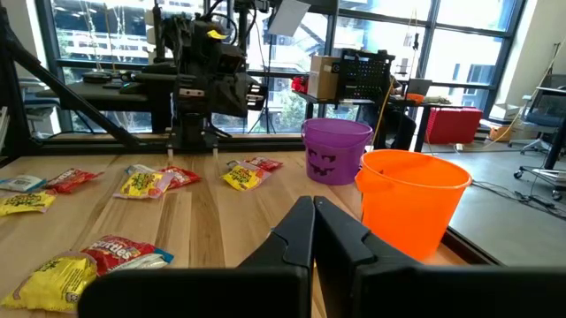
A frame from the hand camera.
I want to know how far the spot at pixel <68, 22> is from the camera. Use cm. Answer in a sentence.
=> The distance between the lens and the spot at pixel <68, 22> is 284.0 centimeters.
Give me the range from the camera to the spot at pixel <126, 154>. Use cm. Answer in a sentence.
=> The distance between the lens and the spot at pixel <126, 154> is 68.3 centimeters.
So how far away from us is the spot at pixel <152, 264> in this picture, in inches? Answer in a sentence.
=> The camera sees the spot at pixel <152, 264> at a depth of 12.5 inches.
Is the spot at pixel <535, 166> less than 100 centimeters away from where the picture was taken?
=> no
